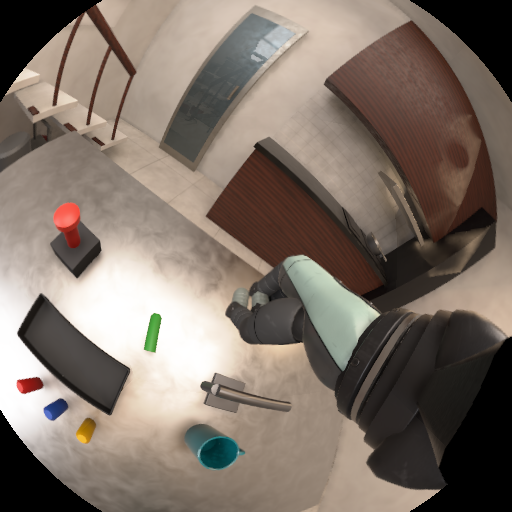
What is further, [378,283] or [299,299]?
[378,283]

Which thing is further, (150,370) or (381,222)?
(381,222)

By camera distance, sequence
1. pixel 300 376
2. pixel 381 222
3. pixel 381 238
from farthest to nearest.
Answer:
pixel 381 238 → pixel 381 222 → pixel 300 376

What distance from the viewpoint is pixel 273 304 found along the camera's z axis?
0.344ft

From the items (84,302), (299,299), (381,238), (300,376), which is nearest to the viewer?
(299,299)

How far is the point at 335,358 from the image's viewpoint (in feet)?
0.199

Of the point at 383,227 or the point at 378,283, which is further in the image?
the point at 383,227

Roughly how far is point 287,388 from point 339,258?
5.058 ft

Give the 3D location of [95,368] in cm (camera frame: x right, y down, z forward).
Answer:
(-32.8, 23.0, 20.9)

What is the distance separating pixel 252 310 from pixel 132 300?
350 mm

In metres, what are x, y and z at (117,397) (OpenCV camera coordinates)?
(-0.264, 0.270, 0.192)

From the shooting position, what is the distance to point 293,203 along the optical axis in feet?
4.851

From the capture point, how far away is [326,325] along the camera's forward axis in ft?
0.238

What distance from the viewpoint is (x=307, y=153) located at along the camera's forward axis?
1.664m

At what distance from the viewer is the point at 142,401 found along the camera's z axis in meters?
0.238

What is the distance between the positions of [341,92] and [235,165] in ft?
4.721

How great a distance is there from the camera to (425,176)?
1012 millimetres

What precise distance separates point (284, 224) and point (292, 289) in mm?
1586

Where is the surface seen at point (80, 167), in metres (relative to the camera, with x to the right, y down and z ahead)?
(-0.606, -0.305, 0.351)

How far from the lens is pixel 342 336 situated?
0.064 metres

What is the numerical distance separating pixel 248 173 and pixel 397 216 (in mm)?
1940

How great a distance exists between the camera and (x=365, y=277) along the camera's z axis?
1.813 metres

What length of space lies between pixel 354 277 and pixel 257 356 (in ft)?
5.874
